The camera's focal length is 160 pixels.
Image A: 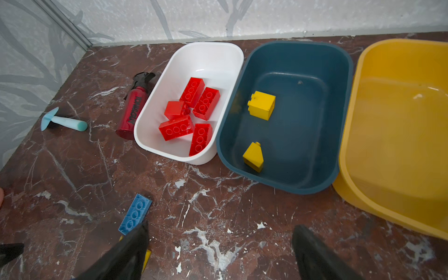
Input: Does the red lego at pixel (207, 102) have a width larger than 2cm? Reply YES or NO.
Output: YES.
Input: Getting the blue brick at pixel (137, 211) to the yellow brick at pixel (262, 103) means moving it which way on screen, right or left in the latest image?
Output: Right.
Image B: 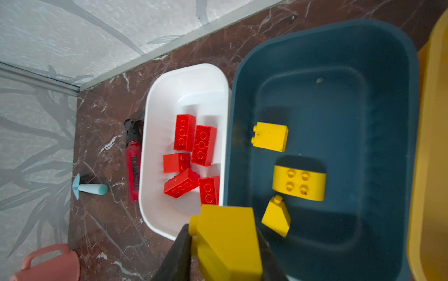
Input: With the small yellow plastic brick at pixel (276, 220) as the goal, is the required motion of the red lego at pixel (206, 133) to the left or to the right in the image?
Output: Right.
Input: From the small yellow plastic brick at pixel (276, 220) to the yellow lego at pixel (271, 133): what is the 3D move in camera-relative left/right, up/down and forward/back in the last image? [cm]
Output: Left by 0.2cm, up by 10.1cm, forward by 1.1cm.
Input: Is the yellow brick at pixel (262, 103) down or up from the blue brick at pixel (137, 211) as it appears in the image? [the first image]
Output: Up.
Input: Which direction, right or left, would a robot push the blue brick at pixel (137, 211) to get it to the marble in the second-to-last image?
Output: Right.
